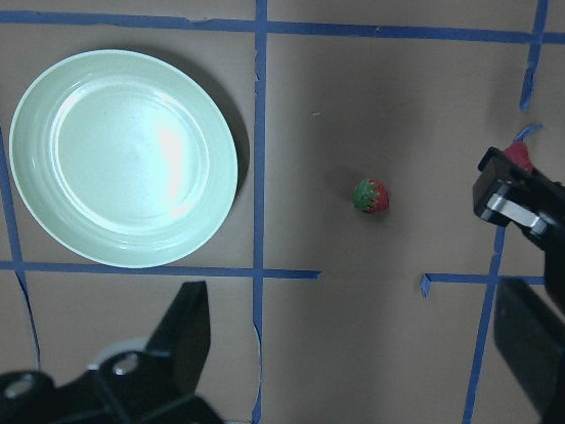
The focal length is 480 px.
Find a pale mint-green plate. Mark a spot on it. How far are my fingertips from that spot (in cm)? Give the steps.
Where the fingertips would meet: pixel (350, 292), depth ≈ 15.9 cm
Pale mint-green plate: pixel (125, 162), depth ≈ 43.6 cm
Ahead = object depth - fingertip depth = 43.6 - 15.9 = 27.7 cm
Right of the fingertips ≈ -18.5 cm
Down from the fingertips ≈ -5.2 cm
Distance = sqrt(ahead^2 + right^2 + down^2) = sqrt(27.7^2 + (-18.5)^2 + (-5.2)^2) = 33.7 cm
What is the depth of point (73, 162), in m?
0.433
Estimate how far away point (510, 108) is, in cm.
43.2
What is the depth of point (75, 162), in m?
0.433
